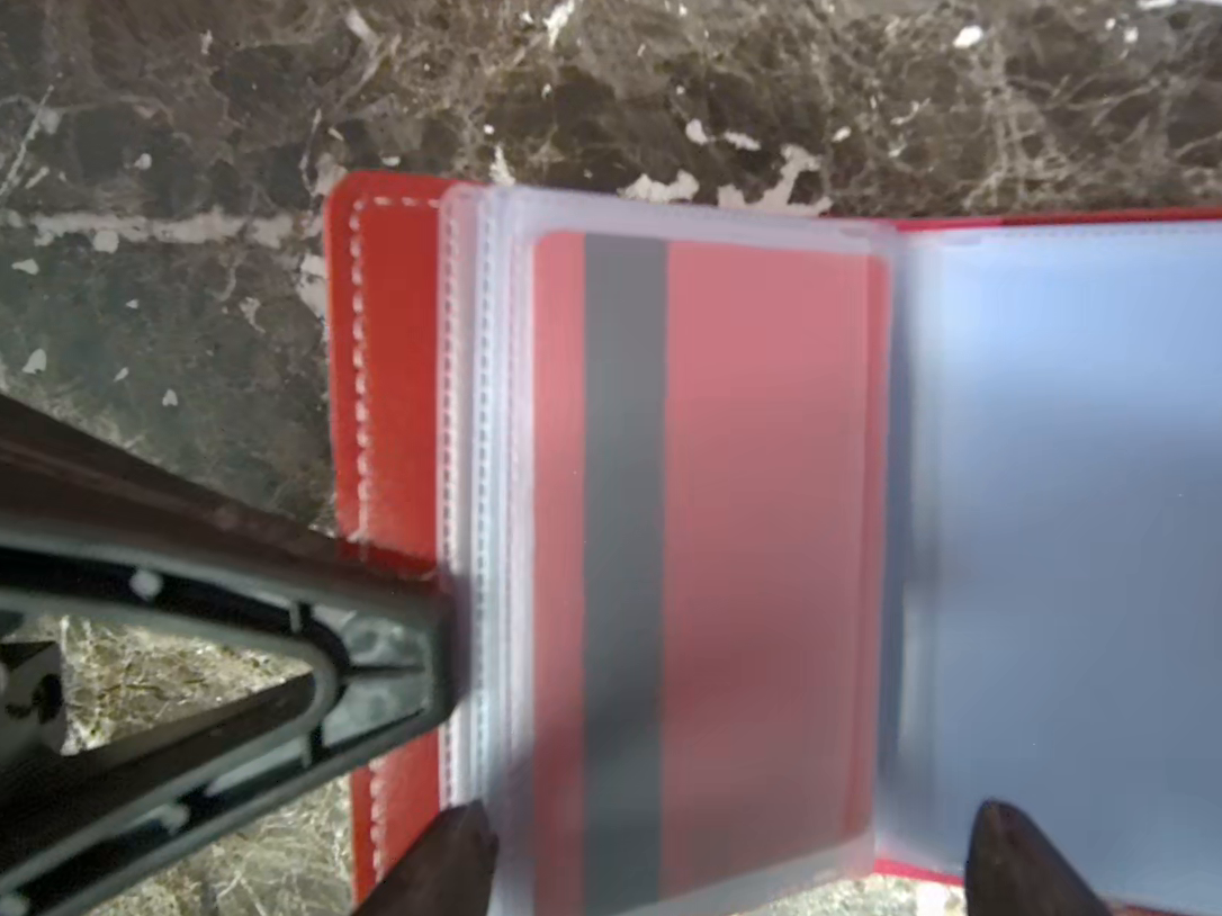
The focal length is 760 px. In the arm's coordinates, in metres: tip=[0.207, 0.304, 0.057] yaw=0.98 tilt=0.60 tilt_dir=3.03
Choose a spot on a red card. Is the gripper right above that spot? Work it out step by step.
Red card: pixel (737, 567)
Spot straight below the gripper: (726, 828)
Error right in the picture ≈ 0.002 m
Error up in the picture ≈ 0.031 m
Picture right, in the arm's axes = (cos(yaw), sin(yaw)) = (cos(0.98), sin(0.98)) = (0.557, 0.830)
Picture up, in the arm's axes = (-sin(yaw), cos(yaw)) = (-0.830, 0.557)
Move = error right * picture right + error up * picture up = 0.002 * (0.557, 0.830) + 0.031 * (-0.830, 0.557) = (-0.025, 0.019) m
Target = tip + move = (0.207, 0.304) + (-0.025, 0.019) = (0.182, 0.323) m
Distance to move = sqrt((-0.025)^2 + 0.019^2) = 0.031 m
Lined up (within 0.02 m)? 0.031 >= 0.02, so no
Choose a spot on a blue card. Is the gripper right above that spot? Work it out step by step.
Blue card: pixel (1122, 567)
Spot straight below the gripper: (726, 828)
Error right in the picture ≈ 0.054 m
Error up in the picture ≈ 0.029 m
Picture right, in the arm's axes = (cos(yaw), sin(yaw)) = (cos(0.98), sin(0.98)) = (0.557, 0.830)
Picture up, in the arm's axes = (-sin(yaw), cos(yaw)) = (-0.830, 0.557)
Move = error right * picture right + error up * picture up = 0.054 * (0.557, 0.830) + 0.029 * (-0.830, 0.557) = (0.006, 0.061) m
Target = tip + move = (0.207, 0.304) + (0.006, 0.061) = (0.213, 0.365) m
Distance to move = sqrt(0.006^2 + 0.061^2) = 0.061 m
Lined up (within 0.02 m)? 0.061 >= 0.02, so no
